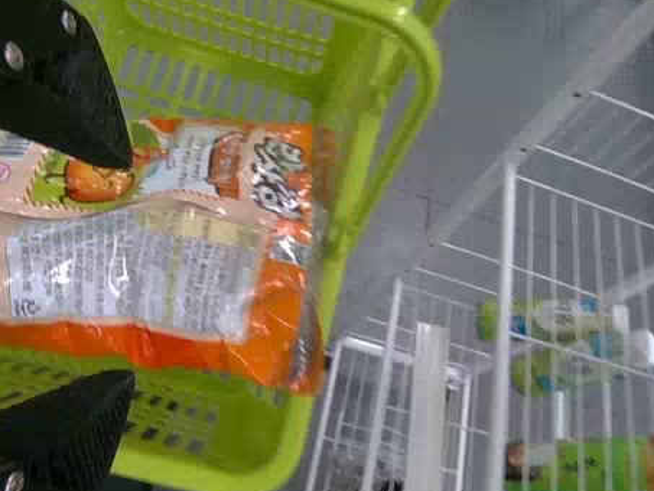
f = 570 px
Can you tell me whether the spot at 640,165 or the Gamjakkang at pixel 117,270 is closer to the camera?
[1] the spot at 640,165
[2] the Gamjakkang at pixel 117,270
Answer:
[2] the Gamjakkang at pixel 117,270
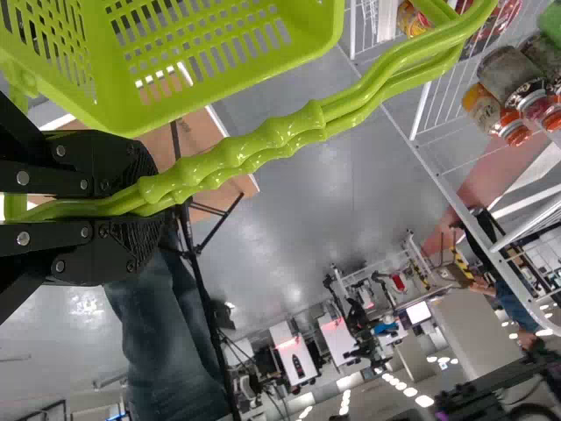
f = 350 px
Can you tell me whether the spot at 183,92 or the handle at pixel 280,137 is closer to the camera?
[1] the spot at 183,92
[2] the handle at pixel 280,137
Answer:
[2] the handle at pixel 280,137
